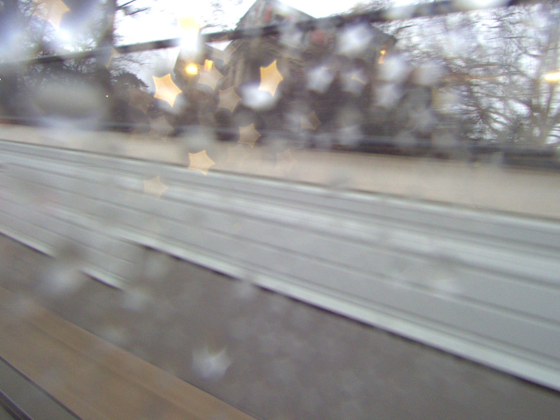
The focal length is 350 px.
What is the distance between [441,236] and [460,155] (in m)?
7.25

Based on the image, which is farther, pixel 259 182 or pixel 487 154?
pixel 487 154

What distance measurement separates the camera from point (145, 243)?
328 centimetres

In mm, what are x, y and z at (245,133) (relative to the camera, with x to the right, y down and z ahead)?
(-1119, -2424, 11476)

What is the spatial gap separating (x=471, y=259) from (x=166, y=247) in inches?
95.3

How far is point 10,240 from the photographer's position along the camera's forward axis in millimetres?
4830

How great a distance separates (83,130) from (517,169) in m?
9.75

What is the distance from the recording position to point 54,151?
14.3 ft

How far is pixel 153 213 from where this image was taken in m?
3.26

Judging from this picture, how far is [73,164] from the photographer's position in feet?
13.3

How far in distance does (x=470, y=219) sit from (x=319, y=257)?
93 cm

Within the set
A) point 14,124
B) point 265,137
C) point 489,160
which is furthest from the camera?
point 265,137

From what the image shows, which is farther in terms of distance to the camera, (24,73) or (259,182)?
(24,73)

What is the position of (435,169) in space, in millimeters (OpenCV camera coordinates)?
(3830, -950, 8475)

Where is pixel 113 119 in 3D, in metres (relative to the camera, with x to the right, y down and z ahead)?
(-1.89, -0.99, 3.98)

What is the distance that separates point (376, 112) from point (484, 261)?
1047 mm

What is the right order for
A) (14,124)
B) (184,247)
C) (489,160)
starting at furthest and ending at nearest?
1. (489,160)
2. (14,124)
3. (184,247)

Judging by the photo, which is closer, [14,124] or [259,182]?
[259,182]

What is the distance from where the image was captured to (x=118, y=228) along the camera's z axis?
3.48 metres

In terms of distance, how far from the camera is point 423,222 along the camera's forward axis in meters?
2.01

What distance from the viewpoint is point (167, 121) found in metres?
14.7

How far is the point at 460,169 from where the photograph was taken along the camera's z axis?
8.22m

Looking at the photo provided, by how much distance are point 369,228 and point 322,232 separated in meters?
0.32
